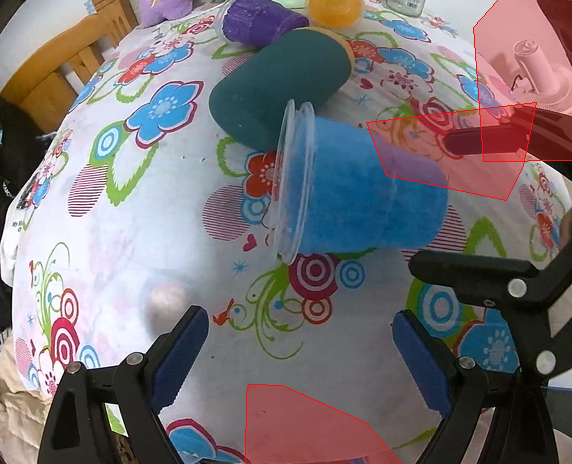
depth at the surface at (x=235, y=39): 0.204 metres
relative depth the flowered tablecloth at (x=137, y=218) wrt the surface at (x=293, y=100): 0.026 metres
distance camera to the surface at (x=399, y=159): 0.094 metres
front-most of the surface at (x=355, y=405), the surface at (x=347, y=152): the surface at (x=347, y=152)
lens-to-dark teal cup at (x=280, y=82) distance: 0.130 metres
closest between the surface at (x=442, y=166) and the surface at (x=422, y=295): the surface at (x=422, y=295)
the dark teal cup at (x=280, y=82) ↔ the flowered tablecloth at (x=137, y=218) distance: 0.136 metres
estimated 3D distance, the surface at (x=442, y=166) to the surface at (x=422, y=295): 0.105 metres
